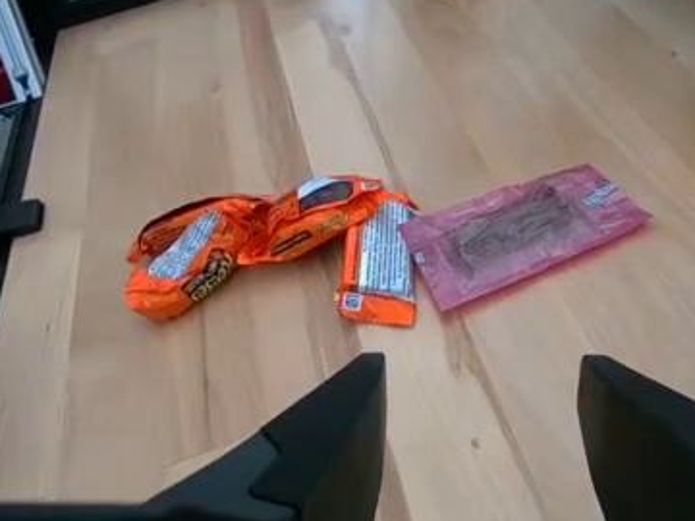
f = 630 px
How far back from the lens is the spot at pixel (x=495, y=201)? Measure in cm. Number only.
32.2
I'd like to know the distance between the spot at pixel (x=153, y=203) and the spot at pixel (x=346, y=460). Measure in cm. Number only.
35.0
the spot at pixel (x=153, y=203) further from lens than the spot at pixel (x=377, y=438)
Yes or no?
yes
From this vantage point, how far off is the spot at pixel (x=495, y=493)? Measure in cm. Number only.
22.7
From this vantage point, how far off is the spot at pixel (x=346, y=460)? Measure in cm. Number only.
7.3
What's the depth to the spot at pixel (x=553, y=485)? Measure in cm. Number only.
22.3
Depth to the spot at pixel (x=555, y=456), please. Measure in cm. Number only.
22.9
